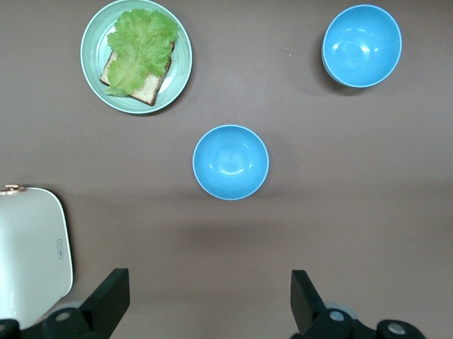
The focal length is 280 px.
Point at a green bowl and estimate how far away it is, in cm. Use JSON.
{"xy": [95, 49], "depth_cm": 51.2}
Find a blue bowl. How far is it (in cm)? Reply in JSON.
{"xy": [362, 44], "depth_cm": 50.7}
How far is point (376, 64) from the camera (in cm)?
50.1
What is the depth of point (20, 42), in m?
0.519
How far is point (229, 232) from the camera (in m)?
0.563
